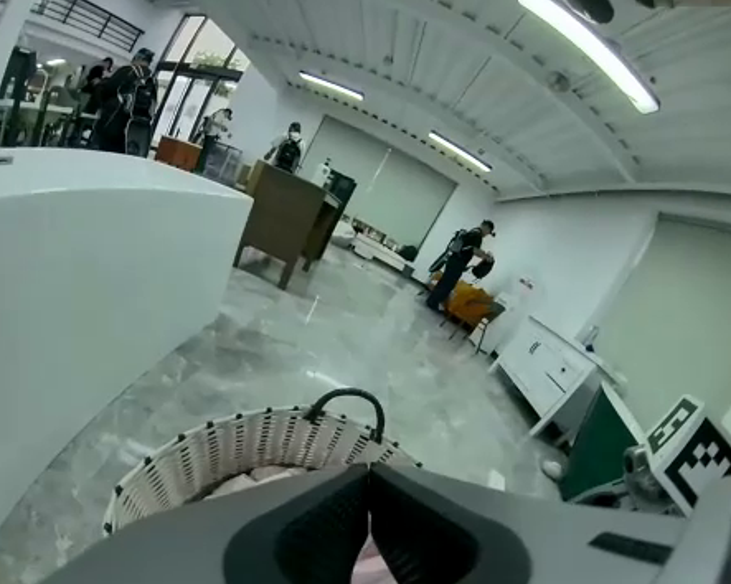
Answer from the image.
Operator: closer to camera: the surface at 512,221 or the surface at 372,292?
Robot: The surface at 372,292 is closer.
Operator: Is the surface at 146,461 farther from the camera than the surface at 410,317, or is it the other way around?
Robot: The surface at 410,317 is farther.
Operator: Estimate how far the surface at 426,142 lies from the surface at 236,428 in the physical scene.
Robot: Roughly 5.66 metres.
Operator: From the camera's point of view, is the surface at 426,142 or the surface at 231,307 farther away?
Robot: The surface at 426,142 sits farther back.
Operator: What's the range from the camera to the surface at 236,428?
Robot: I'd estimate 0.27 metres.
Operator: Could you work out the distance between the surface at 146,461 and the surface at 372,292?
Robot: My estimate is 2.81 metres.
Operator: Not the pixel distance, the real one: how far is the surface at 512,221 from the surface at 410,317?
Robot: About 3.30 metres.
